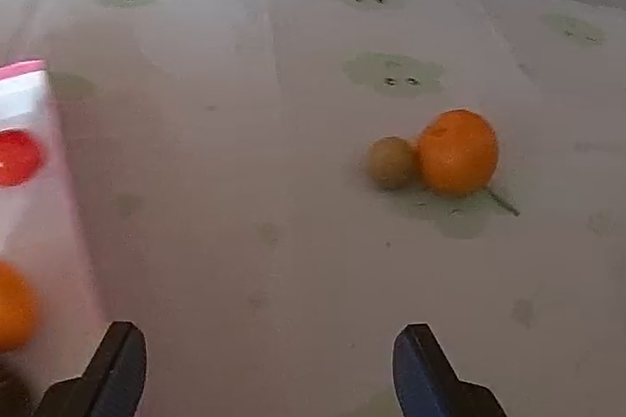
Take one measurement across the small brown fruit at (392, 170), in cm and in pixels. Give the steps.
Real size ≈ 2.5 cm
Endpoints: (392, 136), (392, 190)
Size in pixels = 190 - 136 = 54 px
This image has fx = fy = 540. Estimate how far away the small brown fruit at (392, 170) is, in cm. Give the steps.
Distance from the camera = focal length × real size / size in pixels = 540 × 2.5 / 54 = 25.0 cm
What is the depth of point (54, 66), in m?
0.300
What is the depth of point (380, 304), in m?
0.212
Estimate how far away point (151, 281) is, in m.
0.212
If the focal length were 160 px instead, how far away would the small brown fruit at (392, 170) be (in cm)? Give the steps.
Distance from the camera = focal length × real size / size in pixels = 160 × 2.5 / 54 = 7.4 cm
